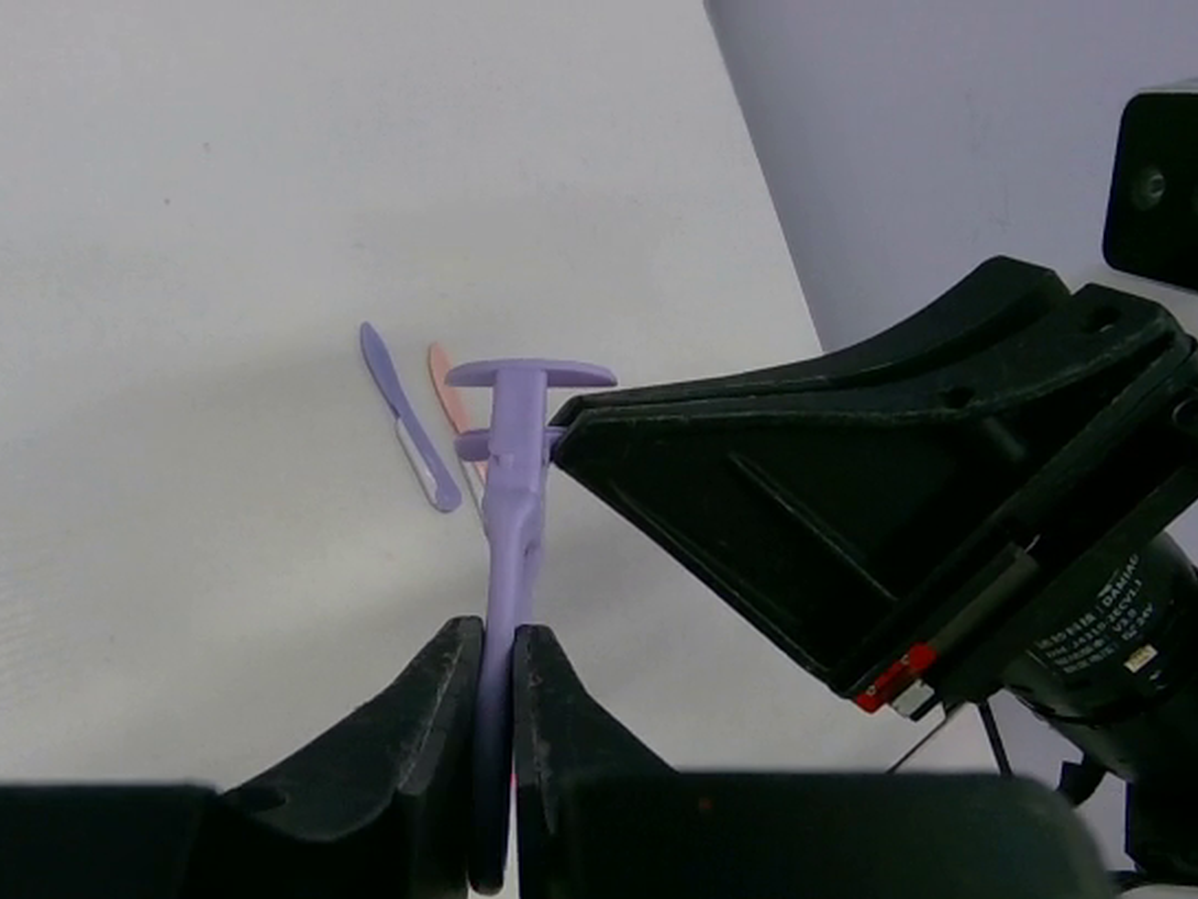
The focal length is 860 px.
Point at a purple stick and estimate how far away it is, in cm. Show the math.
Position in the image: (405, 423)
Edges: (361, 327), (452, 510)
Size in pixels = sqrt((452 - 361)**2 + (510 - 327)**2) = 204 px
Physical size ~ 10.4 cm
Depth = focal length * physical size / size in pixels = 860 * 10.4 / 204 = 43.8 cm
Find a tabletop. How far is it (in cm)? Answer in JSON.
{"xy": [102, 442], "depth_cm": 34.7}
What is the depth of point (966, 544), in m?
0.173
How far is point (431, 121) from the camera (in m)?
0.495
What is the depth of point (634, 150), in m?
0.610
